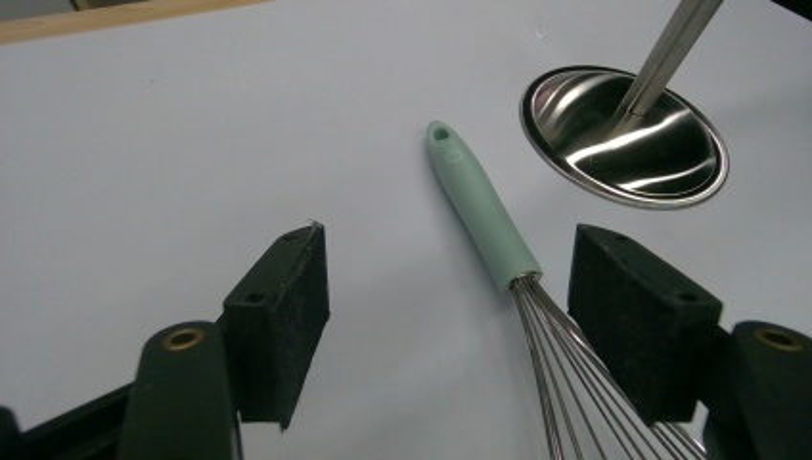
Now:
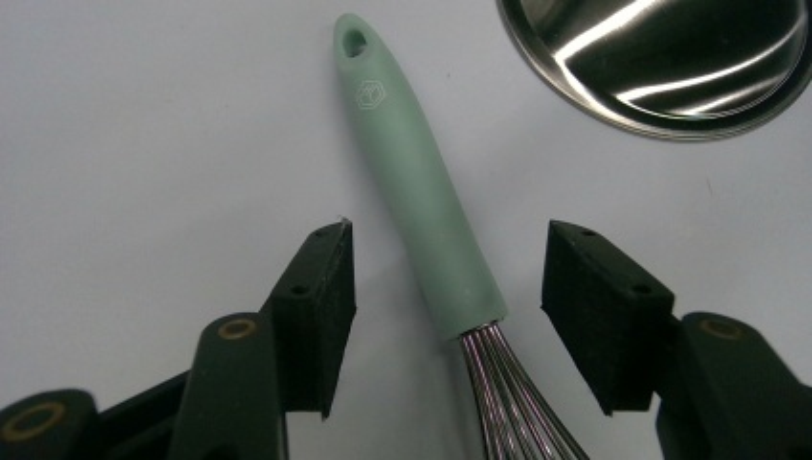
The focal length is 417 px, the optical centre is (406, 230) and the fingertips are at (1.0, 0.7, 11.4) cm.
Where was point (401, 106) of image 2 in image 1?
[471, 163]
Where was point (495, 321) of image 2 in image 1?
[534, 272]
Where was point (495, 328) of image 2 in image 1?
[534, 279]
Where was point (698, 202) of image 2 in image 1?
[663, 244]
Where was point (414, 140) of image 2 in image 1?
[480, 180]
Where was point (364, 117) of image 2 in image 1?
[449, 167]
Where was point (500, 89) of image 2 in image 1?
[529, 172]
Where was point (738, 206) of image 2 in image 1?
[691, 248]
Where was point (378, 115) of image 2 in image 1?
[458, 166]
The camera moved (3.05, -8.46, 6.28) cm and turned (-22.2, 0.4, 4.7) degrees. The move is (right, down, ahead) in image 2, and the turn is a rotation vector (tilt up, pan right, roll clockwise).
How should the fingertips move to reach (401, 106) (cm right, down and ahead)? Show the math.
In image 1: (471, 163)
Lens distortion: small
Corrected for the turn = (471, 163) rotated by (22.2, -0.4, -4.7) degrees = (464, -30)
Disparity in y = -30 − 106 = -136 px
Pixels from centre = -30 − 230 = -260 px
Depth = (focal length × move down − pixels from centre × move ahead) ÷ disparity = (417 × (-8.46) − (-260) × 6.28) ÷ (-136) = (-3527.82 − (-1632.8)) ÷ (-136) = -1895.02 ÷ (-136) = 13.9 cm
Right of the camera = (x − centre x) × depth ÷ focal length = (401 − 406) × 13.9 ÷ 417 = -0.2 cm
Down from the camera = (y − centre y) × depth ÷ focal length = (106 − 230) × 13.9 ÷ 417 = -4.1 cm
From the fingertips = (right, down, depth) − fingertips = (-0.2, -4.1, 13.9) − (1.0, 0.7, 11.4) = (-1.2, -4.8, 2.5) cm
Is that point where the fingertips would close? no
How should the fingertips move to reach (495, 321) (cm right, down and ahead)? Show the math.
In image 1: (534, 272)
Lens distortion: small
Corrected for the turn = (534, 272) rotated by (22.2, -0.4, -4.7) degrees = (532, 96)
Disparity in y = 96 − 321 = -225 px
Pixels from centre = 96 − 230 = -134 px
Depth = (focal length × move down − pixels from centre × move ahead) ÷ disparity = (417 × (-8.46) − (-134) × 6.28) ÷ (-225) = (-3527.82 − (-841.52)) ÷ (-225) = -2686.3 ÷ (-225) = 11.9 cm
Right of the camera = (x − centre x) × depth ÷ focal length = (495 − 406) × 11.9 ÷ 417 = 2.5 cm
Down from the camera = (y − centre y) × depth ÷ focal length = (321 − 230) × 11.9 ÷ 417 = 2.6 cm
From the fingertips = (right, down, depth) − fingertips = (2.5, 2.6, 11.9) − (1.0, 0.7, 11.4) = (1.5, 1.9, 0.5) cm
Is that point where the fingertips would close? no
